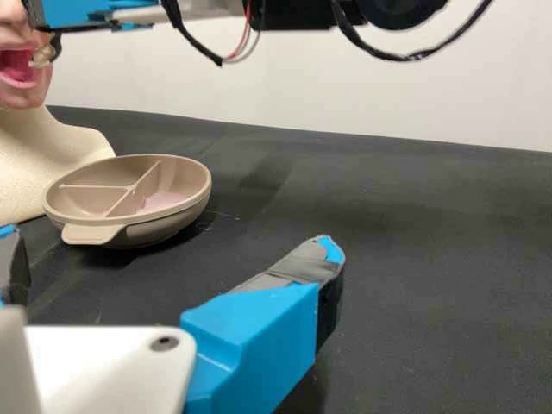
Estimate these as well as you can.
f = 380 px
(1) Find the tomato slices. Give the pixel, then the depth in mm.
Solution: Tomato slices not visible
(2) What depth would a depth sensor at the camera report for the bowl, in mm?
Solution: About 432 mm
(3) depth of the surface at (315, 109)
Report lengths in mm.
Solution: About 719 mm
